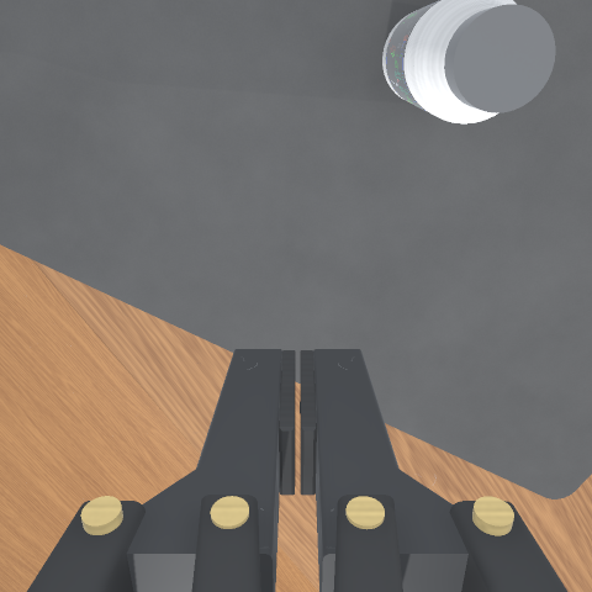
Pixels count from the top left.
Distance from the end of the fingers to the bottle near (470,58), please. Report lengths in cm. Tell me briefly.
Looks like 11.7 cm.
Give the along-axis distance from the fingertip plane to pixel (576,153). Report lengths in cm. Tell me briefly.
Roughly 21.0 cm ahead of the tips.
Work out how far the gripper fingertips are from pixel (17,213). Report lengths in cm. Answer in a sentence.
It measures 27.3 cm.
